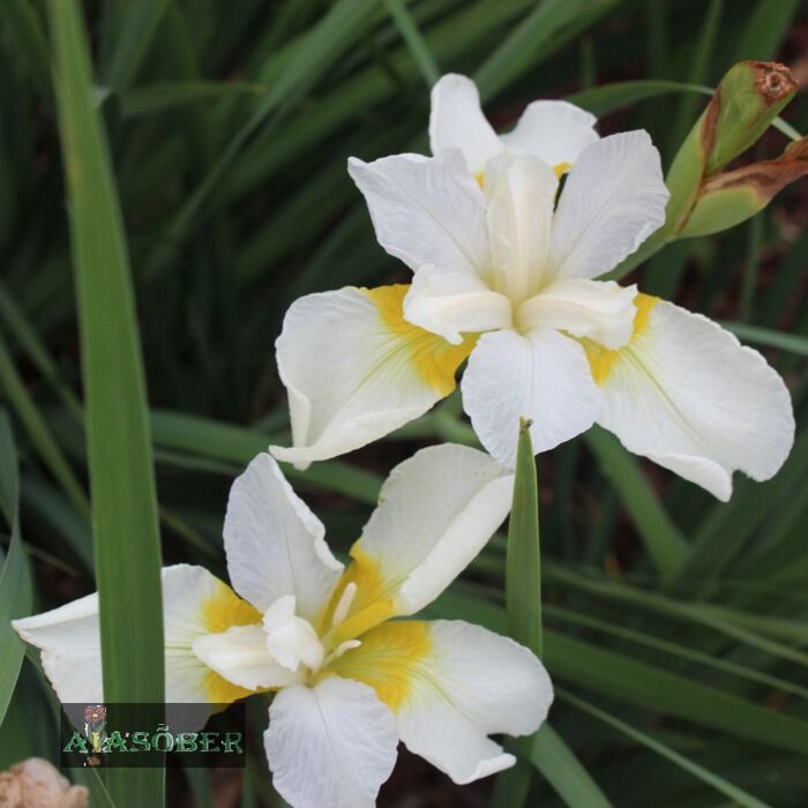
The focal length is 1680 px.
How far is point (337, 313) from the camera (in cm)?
31.5
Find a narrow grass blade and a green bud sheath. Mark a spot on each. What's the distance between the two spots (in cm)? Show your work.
Narrow grass blade: pixel (524, 553), depth: about 29.7 cm
Green bud sheath: pixel (725, 133), depth: about 30.9 cm
Offset across the image: about 8.5 cm
Depth offset = 30.9 - 29.7 = 1.2 cm
Total distance = sqrt(offset across the image^2 + depth offset^2) = sqrt(8.5^2 + 1.2^2) = 8.6 cm
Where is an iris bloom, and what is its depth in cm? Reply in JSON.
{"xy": [337, 630], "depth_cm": 31.7}
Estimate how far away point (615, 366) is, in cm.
32.0
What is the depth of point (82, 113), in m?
0.23
